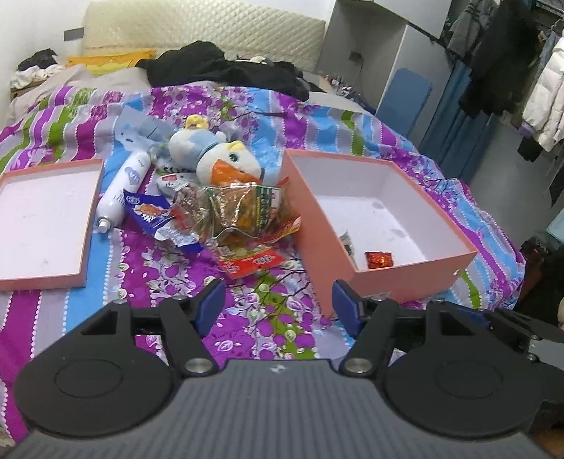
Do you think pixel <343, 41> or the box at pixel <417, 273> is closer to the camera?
the box at pixel <417, 273>
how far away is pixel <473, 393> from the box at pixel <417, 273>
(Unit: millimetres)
378 mm
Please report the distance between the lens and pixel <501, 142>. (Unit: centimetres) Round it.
168 cm
